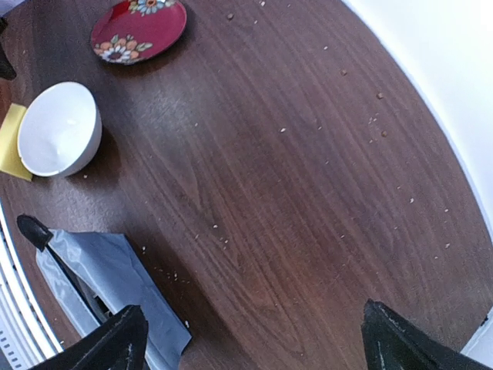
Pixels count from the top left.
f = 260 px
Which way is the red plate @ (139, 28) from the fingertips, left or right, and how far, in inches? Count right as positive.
-7

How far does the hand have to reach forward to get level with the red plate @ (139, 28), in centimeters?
34

